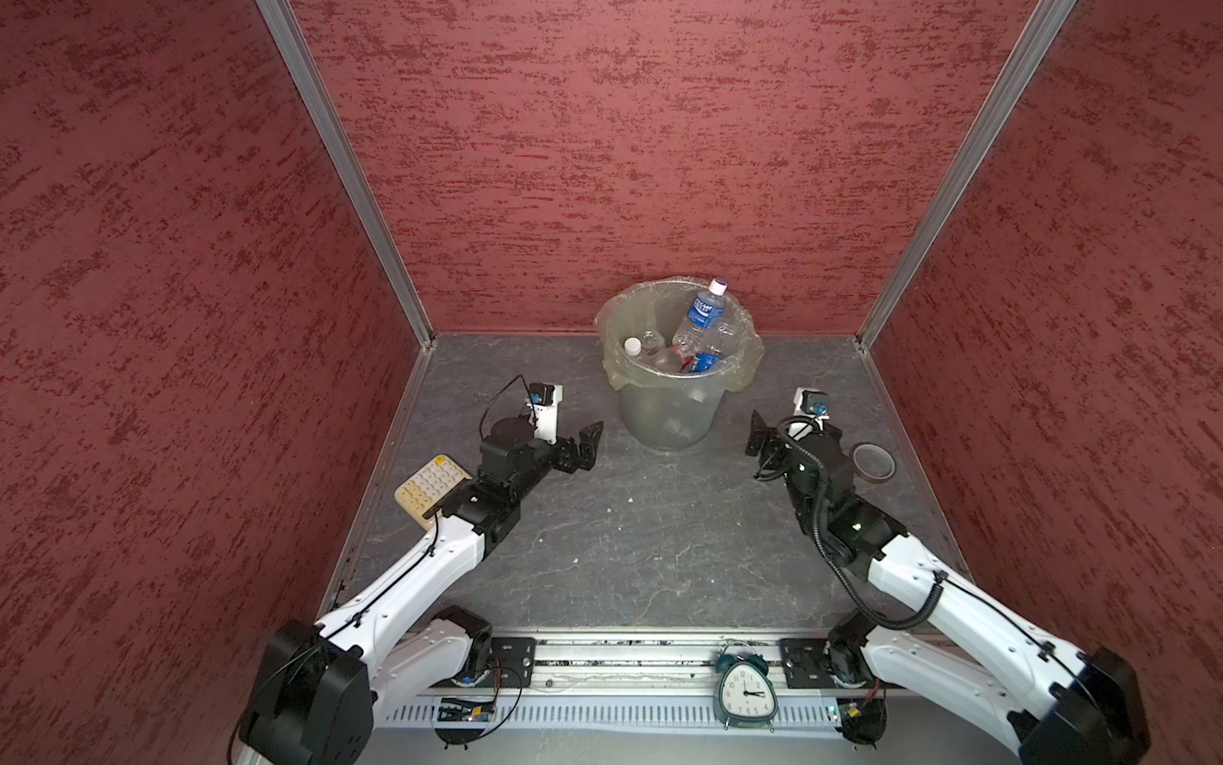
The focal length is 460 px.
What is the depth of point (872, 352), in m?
1.273
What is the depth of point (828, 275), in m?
1.117
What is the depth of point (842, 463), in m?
0.562
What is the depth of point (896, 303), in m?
1.147
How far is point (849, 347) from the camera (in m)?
1.221
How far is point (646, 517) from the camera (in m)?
0.925
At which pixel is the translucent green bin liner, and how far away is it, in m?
(673, 329), 0.972 m
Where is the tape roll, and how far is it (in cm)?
(872, 462), 100.3 cm
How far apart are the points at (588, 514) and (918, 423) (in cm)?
78.0
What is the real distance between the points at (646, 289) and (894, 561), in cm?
62.5
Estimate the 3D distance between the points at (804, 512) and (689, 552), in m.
0.324
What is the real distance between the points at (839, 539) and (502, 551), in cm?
60.4
